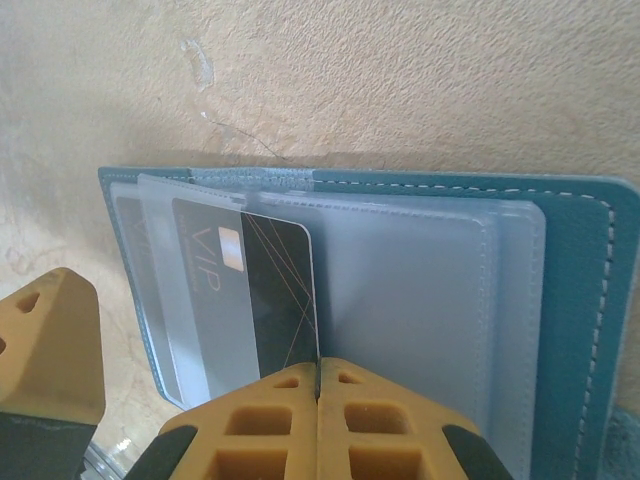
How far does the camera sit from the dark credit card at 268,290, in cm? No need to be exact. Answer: Roughly 10 centimeters.
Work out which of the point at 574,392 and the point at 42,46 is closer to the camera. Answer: The point at 574,392.
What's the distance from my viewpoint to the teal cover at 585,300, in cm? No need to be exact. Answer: Roughly 6 centimeters.
